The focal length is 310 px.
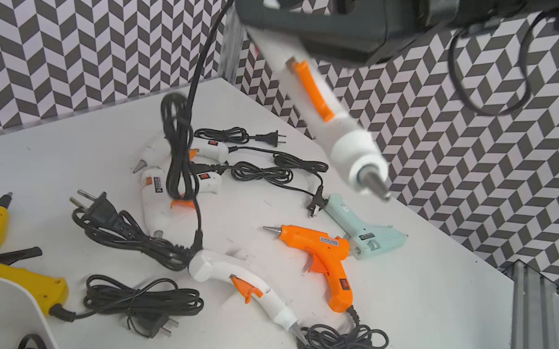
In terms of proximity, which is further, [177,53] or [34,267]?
[177,53]

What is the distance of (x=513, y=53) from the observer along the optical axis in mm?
500

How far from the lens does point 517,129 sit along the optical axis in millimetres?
532

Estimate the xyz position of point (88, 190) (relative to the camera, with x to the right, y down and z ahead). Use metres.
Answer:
(-0.253, 0.022, 0.395)

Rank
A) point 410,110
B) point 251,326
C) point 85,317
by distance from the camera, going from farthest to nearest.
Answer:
point 410,110, point 251,326, point 85,317

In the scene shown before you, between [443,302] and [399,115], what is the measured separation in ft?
1.053

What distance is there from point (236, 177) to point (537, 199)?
0.496m

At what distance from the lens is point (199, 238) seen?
14.58 inches

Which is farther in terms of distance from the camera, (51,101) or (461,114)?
(461,114)

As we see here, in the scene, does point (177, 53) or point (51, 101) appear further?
point (177, 53)

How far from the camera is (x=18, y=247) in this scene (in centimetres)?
31.1

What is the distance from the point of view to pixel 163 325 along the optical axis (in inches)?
12.00

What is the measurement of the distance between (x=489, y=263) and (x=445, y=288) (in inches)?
7.82

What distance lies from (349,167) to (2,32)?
0.498 m

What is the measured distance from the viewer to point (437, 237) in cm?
56.8

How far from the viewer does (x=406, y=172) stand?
64.8 centimetres

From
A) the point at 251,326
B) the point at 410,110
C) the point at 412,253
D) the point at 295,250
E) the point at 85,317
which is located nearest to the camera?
the point at 85,317

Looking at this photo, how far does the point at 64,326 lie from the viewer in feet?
0.898

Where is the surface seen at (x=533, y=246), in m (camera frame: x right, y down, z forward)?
(0.438, 0.118, 0.567)

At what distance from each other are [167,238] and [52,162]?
7.71 inches

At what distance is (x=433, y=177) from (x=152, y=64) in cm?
58.5

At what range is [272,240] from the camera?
43.5 centimetres

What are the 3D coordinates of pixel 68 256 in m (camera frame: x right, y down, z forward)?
(-0.232, 0.086, 0.322)
